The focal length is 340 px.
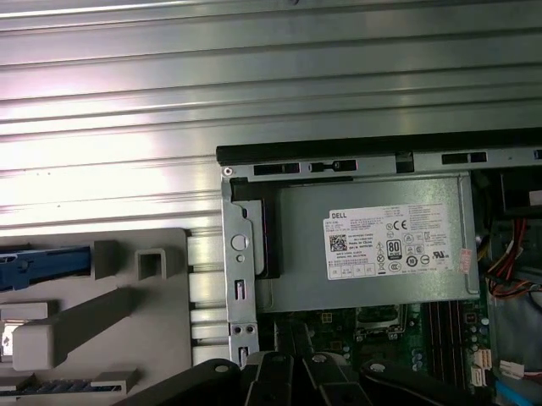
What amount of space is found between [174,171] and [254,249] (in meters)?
0.210

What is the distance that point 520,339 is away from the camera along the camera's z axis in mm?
354

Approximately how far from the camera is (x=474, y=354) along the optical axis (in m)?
0.336

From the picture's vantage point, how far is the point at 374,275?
0.205m

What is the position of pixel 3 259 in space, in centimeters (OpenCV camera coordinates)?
(-18.3, 3.6, 22.7)

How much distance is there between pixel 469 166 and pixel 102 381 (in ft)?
1.215

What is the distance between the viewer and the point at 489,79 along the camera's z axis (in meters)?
0.372

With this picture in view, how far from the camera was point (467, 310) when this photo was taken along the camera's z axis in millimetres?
341

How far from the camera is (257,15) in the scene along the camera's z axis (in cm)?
37.6

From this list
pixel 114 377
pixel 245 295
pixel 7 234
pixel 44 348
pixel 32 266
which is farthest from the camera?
pixel 7 234

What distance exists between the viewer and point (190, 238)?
0.365 meters

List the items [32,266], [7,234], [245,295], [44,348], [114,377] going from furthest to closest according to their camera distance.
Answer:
[7,234]
[114,377]
[32,266]
[44,348]
[245,295]

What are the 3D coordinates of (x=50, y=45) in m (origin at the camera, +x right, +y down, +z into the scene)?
(-0.250, -0.184, 0.375)

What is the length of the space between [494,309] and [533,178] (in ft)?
0.662

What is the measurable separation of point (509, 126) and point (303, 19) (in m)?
0.260

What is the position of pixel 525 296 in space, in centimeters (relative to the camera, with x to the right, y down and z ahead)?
(27.4, 9.6, 35.6)

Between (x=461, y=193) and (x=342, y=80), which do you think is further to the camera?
(x=342, y=80)

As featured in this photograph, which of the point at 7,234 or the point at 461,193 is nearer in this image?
the point at 461,193

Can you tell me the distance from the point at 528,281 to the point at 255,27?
0.378 meters

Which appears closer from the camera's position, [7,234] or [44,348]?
[44,348]

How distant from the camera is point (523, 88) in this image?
372 millimetres

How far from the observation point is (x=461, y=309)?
339mm

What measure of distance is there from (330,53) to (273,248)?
272 mm
